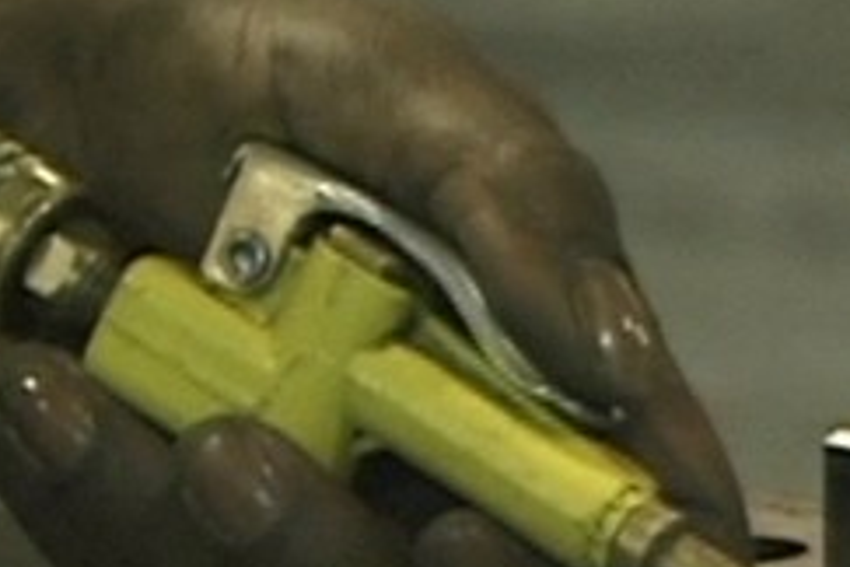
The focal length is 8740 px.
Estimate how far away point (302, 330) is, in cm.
113.7
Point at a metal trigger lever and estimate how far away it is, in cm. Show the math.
Location: (330, 197)
Endpoints: (232, 183), (617, 411)
Span in the image = sqrt((617 - 232)^2 + (411 - 183)^2) = 447 px
Physical span: about 5.9 cm
Depth = focal length * physical span / span in the image = 8740 * 5.9 / 447 = 115.4 cm
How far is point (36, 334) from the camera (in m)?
1.150
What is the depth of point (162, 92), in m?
1.234
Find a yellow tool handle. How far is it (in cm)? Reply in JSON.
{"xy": [428, 418], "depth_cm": 113.4}
